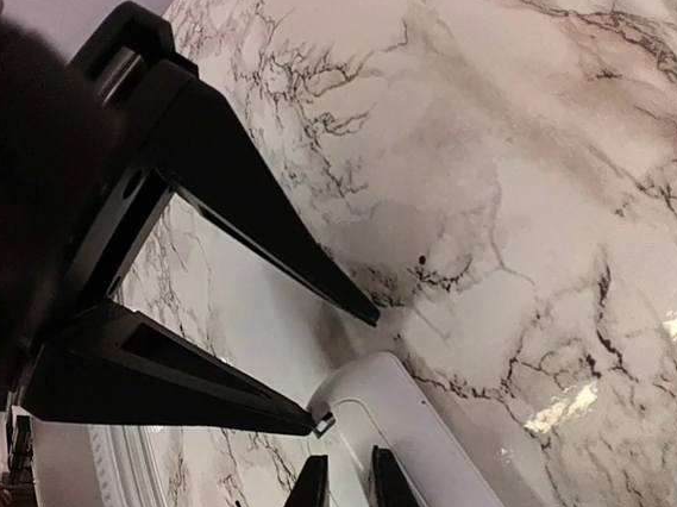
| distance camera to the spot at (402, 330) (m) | 0.13 |
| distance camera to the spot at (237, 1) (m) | 0.28 |
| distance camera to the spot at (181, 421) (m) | 0.09 |
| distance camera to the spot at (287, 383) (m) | 0.16 |
